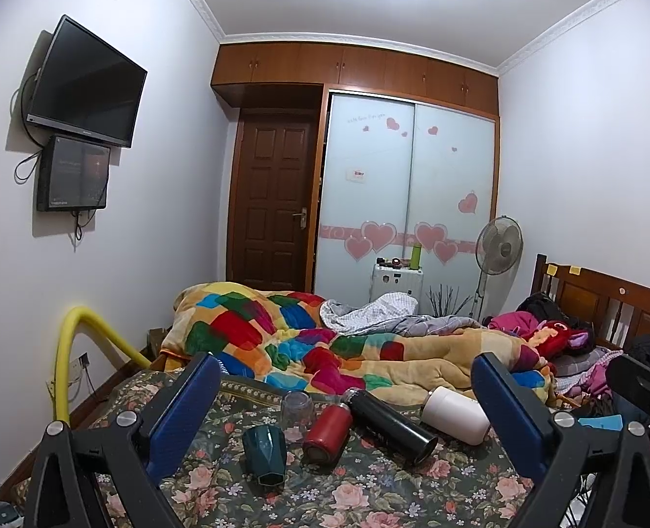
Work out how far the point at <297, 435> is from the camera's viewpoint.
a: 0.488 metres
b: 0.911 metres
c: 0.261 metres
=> a
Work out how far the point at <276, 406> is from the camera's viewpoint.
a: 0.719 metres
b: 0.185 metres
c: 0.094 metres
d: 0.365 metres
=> a
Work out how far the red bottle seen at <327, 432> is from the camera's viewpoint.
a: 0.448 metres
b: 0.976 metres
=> a
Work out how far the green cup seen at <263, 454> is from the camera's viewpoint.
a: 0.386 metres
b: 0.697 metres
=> a
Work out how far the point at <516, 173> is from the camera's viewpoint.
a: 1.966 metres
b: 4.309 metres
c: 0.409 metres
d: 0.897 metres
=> a
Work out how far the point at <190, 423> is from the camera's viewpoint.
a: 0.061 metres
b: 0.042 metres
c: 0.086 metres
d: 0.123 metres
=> c
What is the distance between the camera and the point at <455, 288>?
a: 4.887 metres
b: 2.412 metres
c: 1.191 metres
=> b
